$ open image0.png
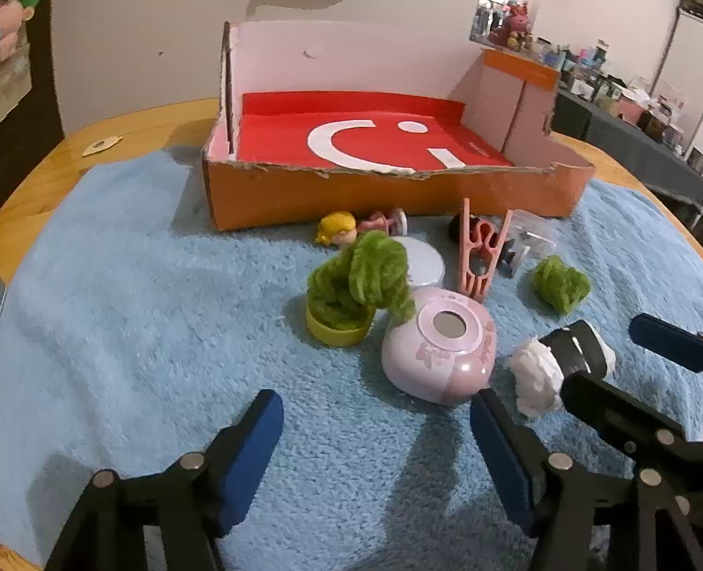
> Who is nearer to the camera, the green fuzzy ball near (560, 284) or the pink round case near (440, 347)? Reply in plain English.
The closer one is the pink round case.
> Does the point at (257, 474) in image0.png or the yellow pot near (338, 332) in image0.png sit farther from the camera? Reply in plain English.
The more distant is the yellow pot near (338, 332) in image0.png.
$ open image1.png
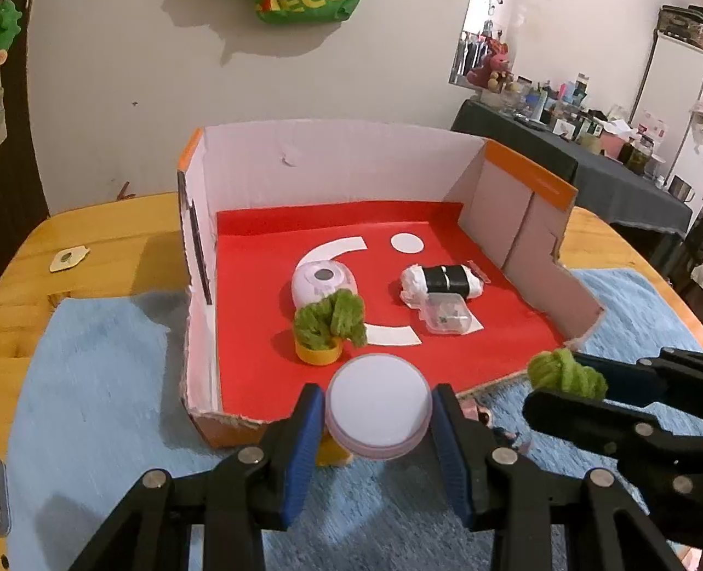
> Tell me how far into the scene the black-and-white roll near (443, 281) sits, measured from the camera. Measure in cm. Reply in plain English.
The black-and-white roll near (443, 281) sits about 24.7 cm away.
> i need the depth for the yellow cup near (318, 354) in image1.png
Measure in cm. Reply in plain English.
Looks like 19.2 cm.
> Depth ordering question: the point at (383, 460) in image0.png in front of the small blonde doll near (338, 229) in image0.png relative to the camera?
Yes
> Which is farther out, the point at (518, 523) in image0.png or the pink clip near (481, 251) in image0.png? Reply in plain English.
That would be the pink clip near (481, 251) in image0.png.
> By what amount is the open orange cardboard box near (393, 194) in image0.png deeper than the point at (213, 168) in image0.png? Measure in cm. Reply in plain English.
It's 3.3 cm farther away.
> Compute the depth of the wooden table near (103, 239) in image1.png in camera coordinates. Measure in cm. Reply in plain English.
It's roughly 29.6 cm from the lens.
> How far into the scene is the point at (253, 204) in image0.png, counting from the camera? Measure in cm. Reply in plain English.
The depth is 16.9 cm.
